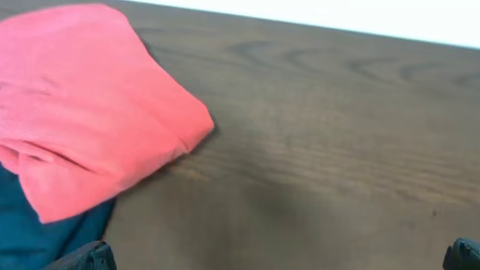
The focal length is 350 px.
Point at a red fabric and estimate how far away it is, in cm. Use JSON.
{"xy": [56, 92], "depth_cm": 34.6}
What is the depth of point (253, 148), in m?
0.473
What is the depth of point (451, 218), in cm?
45.0
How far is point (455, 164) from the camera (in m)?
0.504
